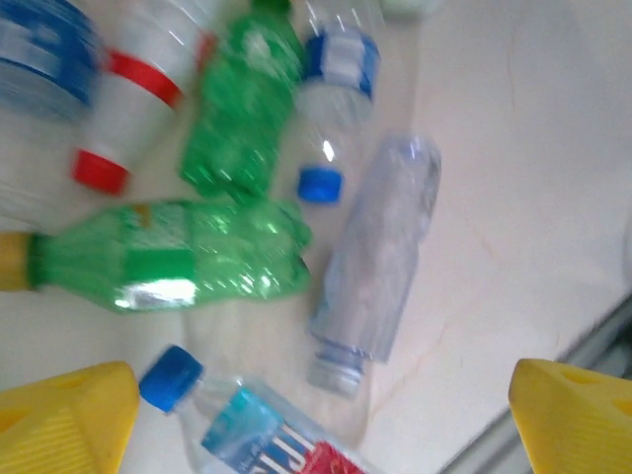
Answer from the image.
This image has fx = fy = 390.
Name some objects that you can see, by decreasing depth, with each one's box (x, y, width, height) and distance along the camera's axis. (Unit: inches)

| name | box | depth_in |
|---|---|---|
| bottle with blue cap | [295, 0, 88, 206] | 9.9 |
| clear plastic bottle | [296, 0, 87, 126] | 9.9 |
| clear plastic bottle | [308, 136, 132, 262] | 9.6 |
| green plastic bottle | [181, 0, 123, 200] | 9.0 |
| clear plastic bottle | [139, 346, 240, 128] | 8.2 |
| large blue label bottle | [0, 0, 100, 105] | 7.7 |
| clear plastic bottle | [0, 0, 101, 230] | 7.6 |
| green plastic bottle | [0, 201, 311, 111] | 7.4 |

